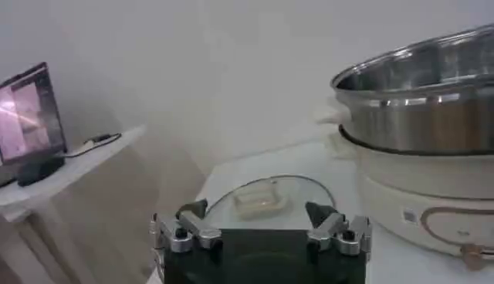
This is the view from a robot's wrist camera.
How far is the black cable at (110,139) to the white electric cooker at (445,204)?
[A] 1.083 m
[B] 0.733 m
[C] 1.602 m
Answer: B
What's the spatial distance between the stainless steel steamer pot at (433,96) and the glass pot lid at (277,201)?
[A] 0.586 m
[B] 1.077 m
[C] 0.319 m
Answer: C
